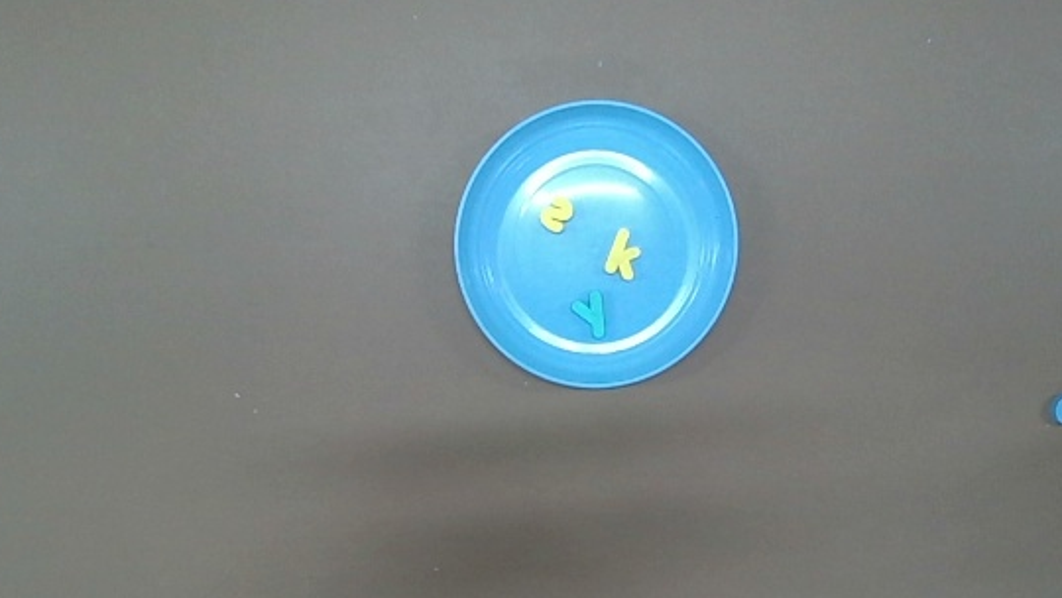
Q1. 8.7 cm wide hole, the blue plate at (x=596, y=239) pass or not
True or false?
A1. false

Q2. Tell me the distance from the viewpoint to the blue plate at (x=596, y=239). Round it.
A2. approx. 22 in

